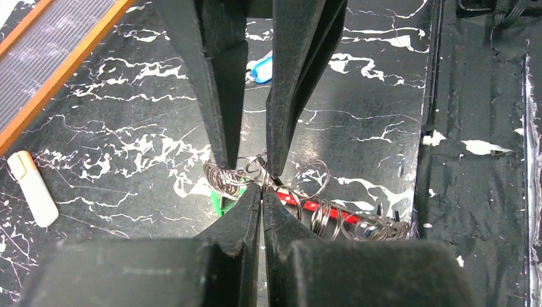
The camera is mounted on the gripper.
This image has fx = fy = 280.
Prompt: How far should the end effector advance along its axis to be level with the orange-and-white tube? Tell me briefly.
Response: Looks like 4.4 inches.

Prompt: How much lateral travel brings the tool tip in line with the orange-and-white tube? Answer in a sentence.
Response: I'd say 11.2 inches to the left.

